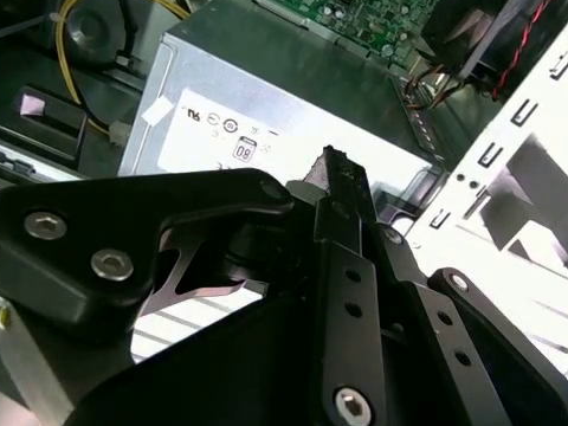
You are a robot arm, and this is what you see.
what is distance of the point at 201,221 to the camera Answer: 9.6 centimeters
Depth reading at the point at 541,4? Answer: 17.1 centimeters
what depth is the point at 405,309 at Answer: 9.5 centimeters
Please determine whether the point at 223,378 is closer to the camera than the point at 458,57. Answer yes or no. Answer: Yes
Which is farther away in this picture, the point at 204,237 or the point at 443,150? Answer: The point at 443,150
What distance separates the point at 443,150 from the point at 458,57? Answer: 4.7 centimeters
